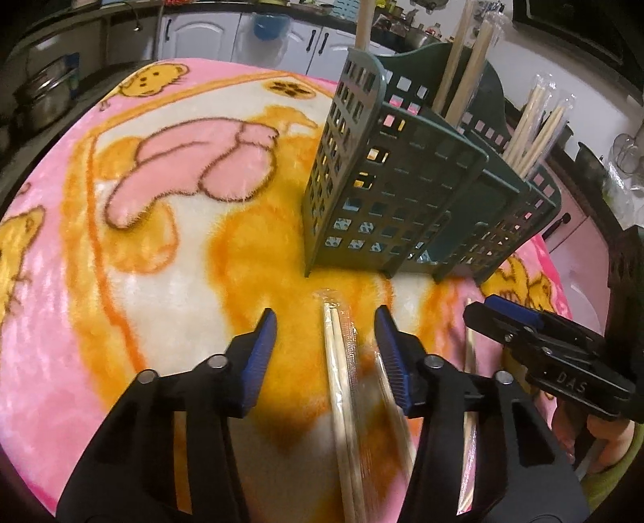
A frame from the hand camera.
<question>The blanket at (x=121, y=282) — depth? Give it in cm.</question>
<answer>10.9</answer>
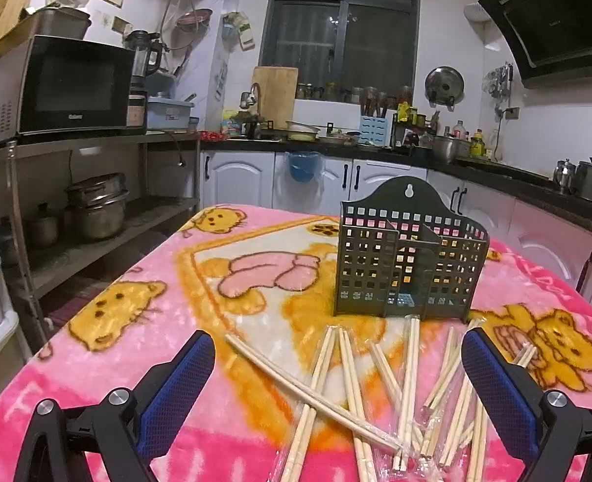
<question>The wrapped chopsticks at (x=355, y=397) — depth? Give it in cm.</question>
<answer>21.5</answer>
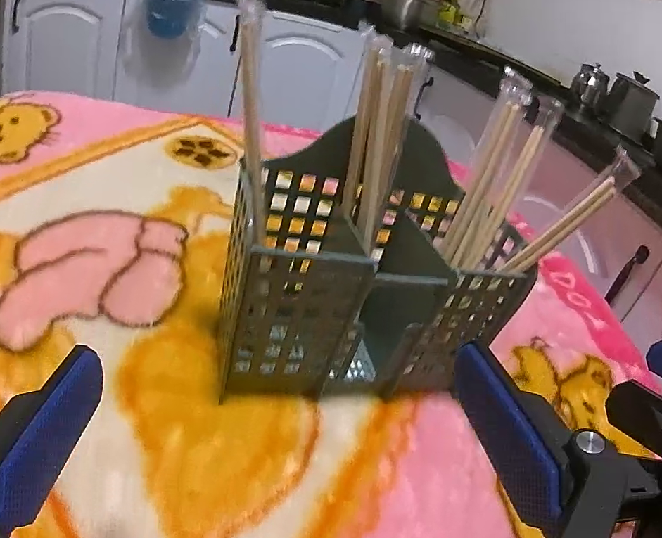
<question>The point at (x=31, y=84) — depth? Give it in cm.</question>
<answer>110.9</answer>
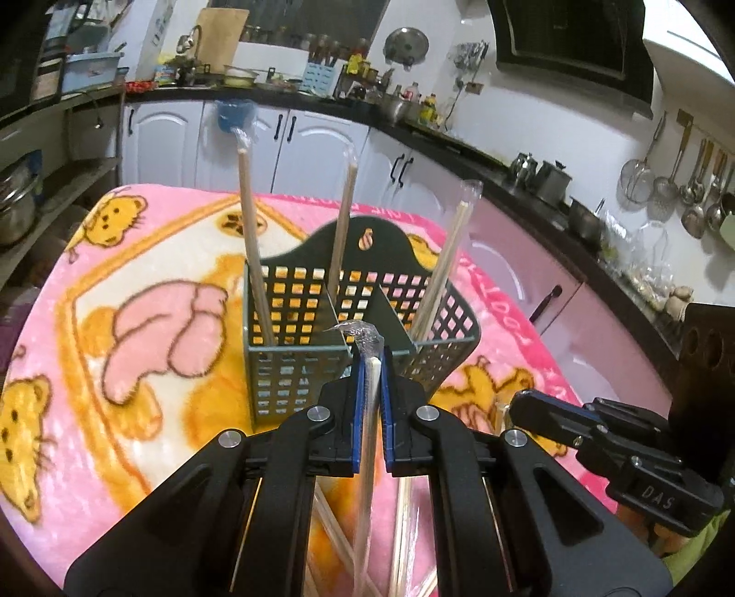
<question>The point at (x=166, y=267) — depth? Give it in cm.</question>
<answer>30.6</answer>
